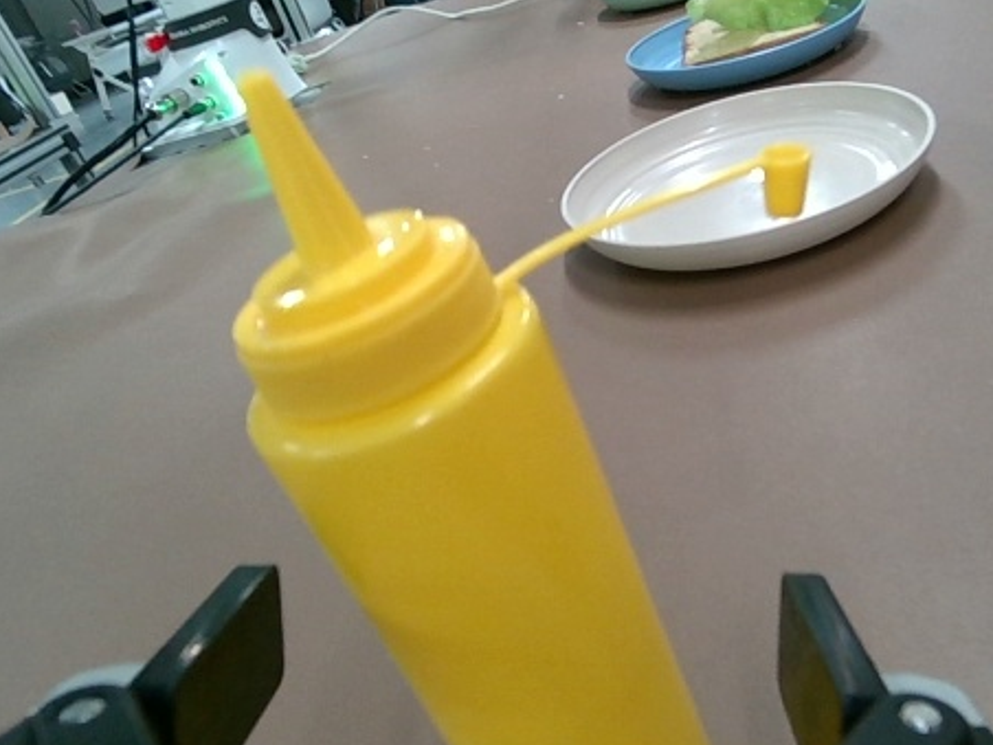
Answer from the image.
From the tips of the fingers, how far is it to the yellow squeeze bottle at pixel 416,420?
about 6.9 cm
